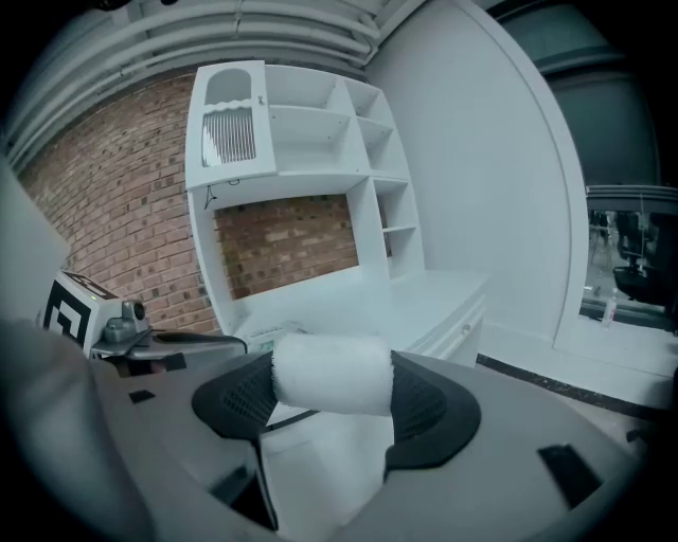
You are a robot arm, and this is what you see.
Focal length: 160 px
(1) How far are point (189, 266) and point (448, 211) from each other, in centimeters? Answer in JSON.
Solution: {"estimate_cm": 142.7}
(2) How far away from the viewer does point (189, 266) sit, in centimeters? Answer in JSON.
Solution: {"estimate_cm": 59.3}
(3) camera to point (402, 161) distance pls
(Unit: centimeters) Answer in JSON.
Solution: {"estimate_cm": 72.5}
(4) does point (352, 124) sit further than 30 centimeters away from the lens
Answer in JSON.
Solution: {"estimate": true}
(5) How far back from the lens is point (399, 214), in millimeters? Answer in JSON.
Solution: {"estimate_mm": 843}
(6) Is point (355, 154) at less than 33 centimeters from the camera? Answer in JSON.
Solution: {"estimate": false}
